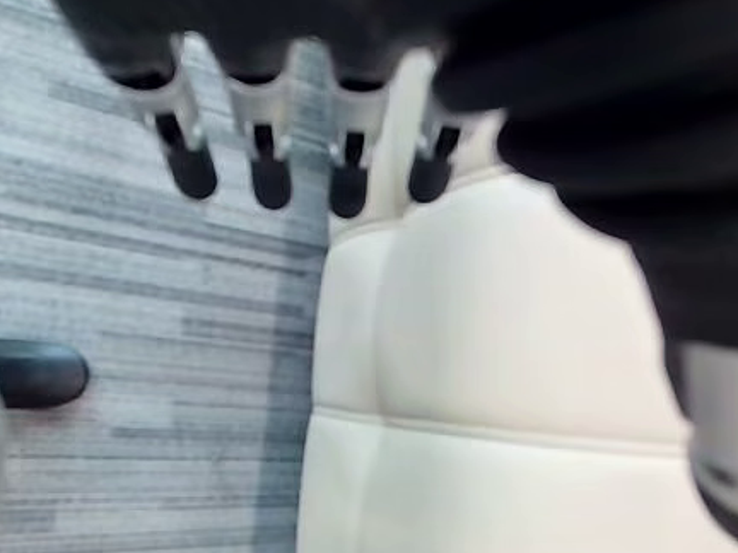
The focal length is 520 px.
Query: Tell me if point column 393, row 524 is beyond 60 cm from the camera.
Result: no
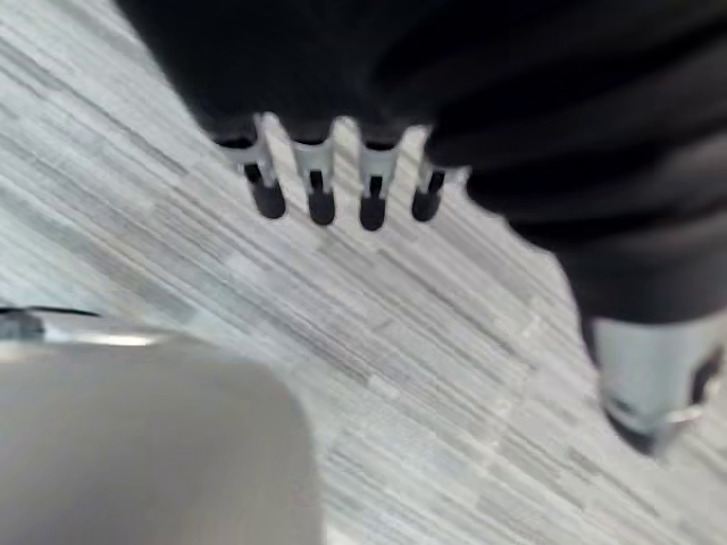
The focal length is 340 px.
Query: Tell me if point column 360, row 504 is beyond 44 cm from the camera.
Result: yes
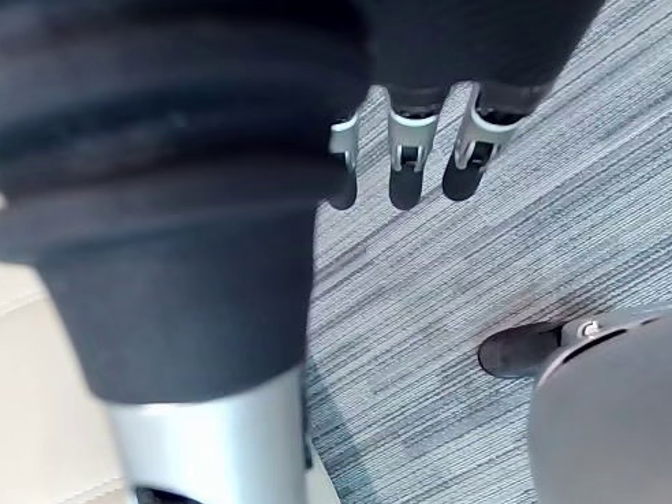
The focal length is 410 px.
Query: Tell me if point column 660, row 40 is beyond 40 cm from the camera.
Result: yes
